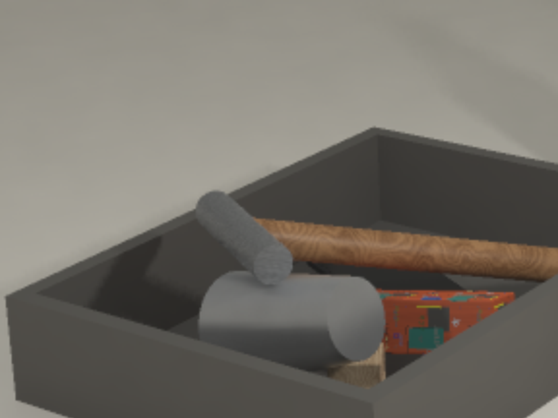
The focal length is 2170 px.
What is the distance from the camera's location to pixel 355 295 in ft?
4.427

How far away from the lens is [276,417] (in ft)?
4.252

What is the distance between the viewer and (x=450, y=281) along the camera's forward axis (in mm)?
1548

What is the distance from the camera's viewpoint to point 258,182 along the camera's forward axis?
5.252 ft

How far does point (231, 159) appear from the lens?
1.881 metres

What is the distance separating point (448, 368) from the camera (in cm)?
129.7

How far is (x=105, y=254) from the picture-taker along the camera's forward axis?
4.865 feet

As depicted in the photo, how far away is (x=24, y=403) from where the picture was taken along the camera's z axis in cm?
144.5
